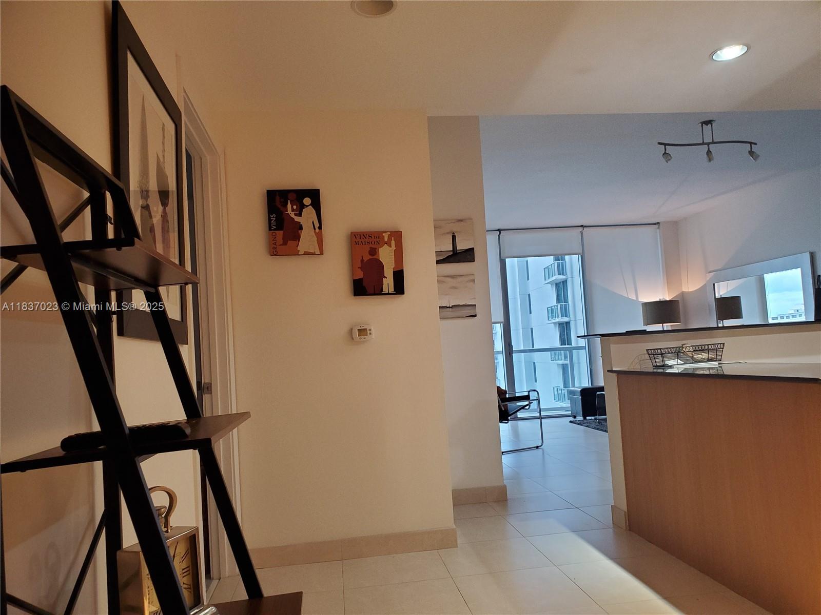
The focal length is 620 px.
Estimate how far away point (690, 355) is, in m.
3.247
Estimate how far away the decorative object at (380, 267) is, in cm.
344.7
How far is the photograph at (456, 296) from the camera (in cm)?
432.0
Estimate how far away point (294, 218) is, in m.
3.396
